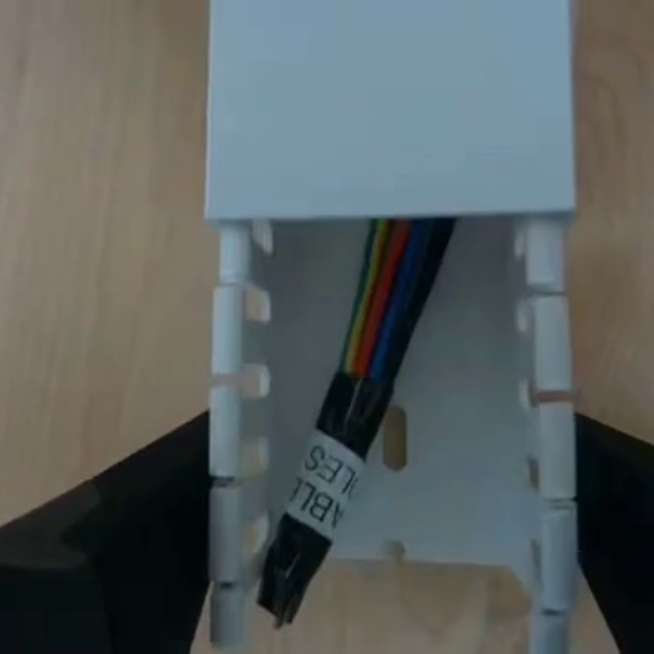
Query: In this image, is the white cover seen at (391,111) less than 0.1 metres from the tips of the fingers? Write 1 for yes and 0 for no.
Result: 1
